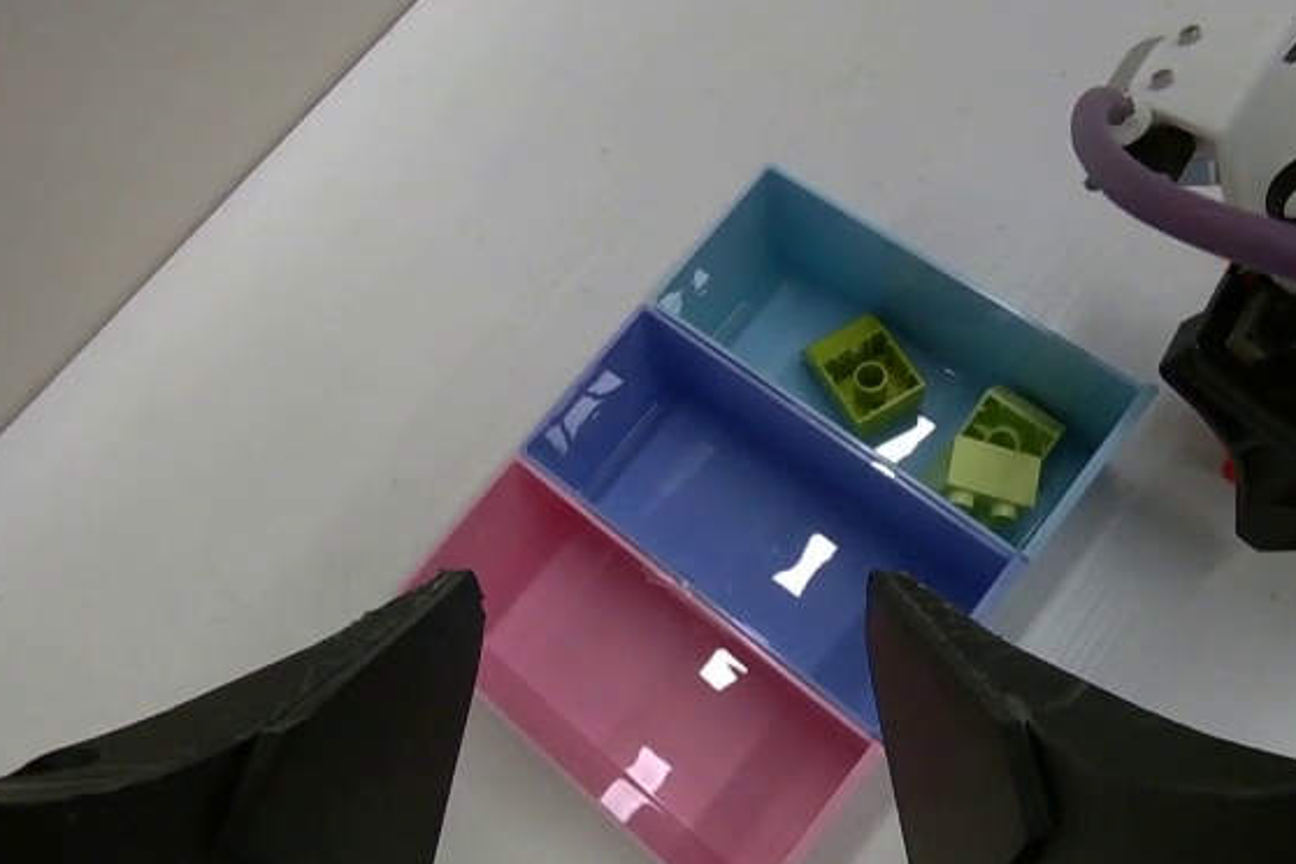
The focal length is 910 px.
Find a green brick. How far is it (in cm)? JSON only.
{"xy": [872, 384], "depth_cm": 38.0}
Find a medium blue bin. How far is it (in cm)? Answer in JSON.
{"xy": [790, 268], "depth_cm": 40.4}
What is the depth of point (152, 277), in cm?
47.7
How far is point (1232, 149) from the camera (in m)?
0.227
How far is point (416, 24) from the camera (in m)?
0.497
